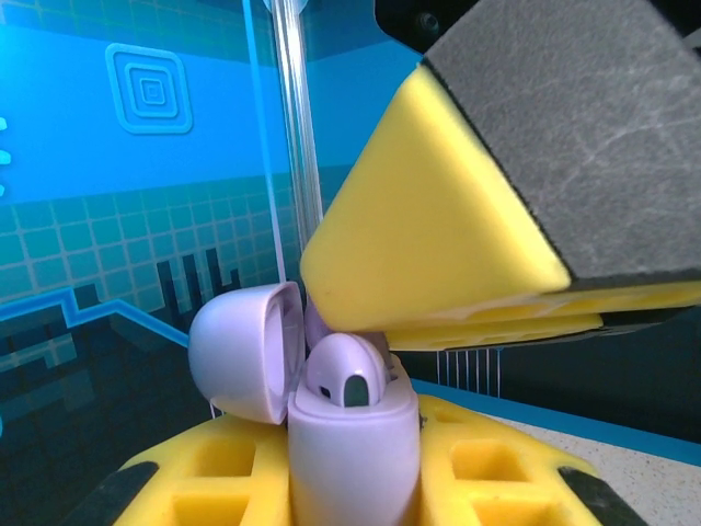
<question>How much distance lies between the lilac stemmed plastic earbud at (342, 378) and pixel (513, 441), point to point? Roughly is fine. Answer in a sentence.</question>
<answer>The real-world distance between the lilac stemmed plastic earbud at (342, 378) and pixel (513, 441) is approximately 3 cm.</answer>
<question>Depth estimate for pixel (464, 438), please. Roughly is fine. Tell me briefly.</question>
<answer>The depth of pixel (464, 438) is 7 cm.</answer>
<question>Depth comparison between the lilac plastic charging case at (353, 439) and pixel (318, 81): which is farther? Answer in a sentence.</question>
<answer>From the camera's viewpoint, the farther of the lilac plastic charging case at (353, 439) and pixel (318, 81) is pixel (318, 81).</answer>
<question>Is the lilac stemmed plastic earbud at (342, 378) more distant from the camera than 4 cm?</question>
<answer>Yes.</answer>
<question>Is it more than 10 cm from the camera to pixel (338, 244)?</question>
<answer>No.</answer>
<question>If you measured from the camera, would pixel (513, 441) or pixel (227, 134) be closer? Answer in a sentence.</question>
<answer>Between pixel (513, 441) and pixel (227, 134), the lens is nearest to pixel (513, 441).</answer>
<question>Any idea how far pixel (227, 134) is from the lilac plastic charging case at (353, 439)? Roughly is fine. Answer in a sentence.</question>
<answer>The distance of pixel (227, 134) from the lilac plastic charging case at (353, 439) is about 72 cm.</answer>
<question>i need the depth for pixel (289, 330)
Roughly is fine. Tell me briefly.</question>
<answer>Pixel (289, 330) lies at roughly 8 cm from the camera.</answer>
